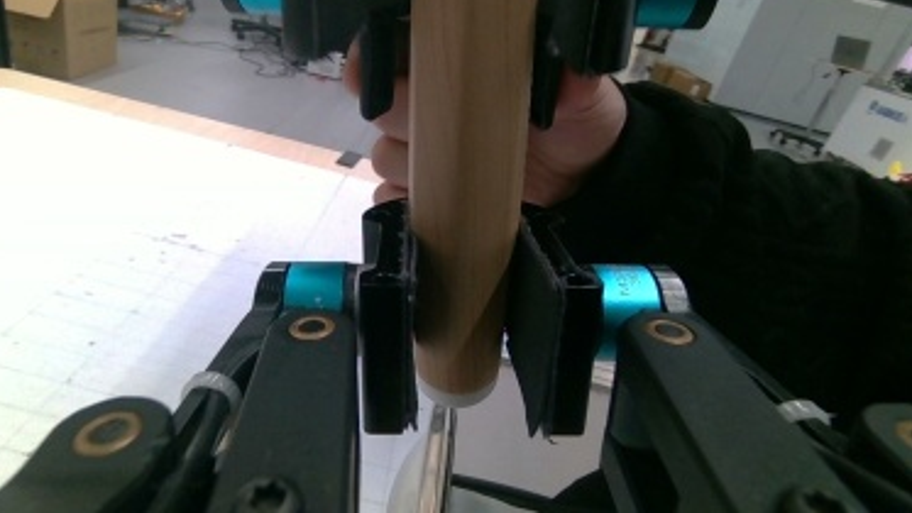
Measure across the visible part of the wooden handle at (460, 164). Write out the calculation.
True span: about 1.8 cm
Opposite edges: (411, 163), (521, 167)
Span in the image = sqrt((521 - 411)^2 + (167 - 163)^2) = 110 px
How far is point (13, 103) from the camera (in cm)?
53.0
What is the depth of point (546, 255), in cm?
8.5
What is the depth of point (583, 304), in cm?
7.3
